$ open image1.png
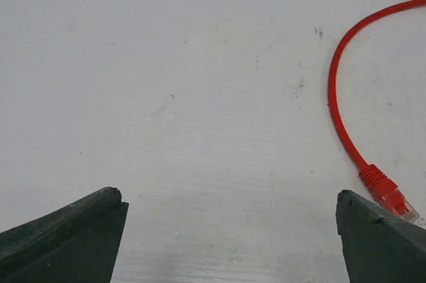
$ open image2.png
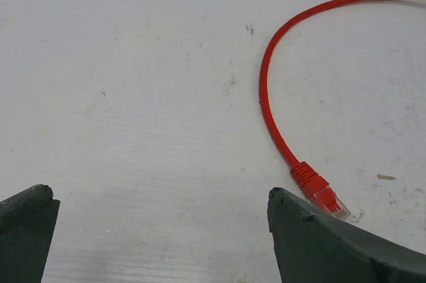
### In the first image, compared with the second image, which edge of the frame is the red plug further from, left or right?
left

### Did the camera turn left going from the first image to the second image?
no

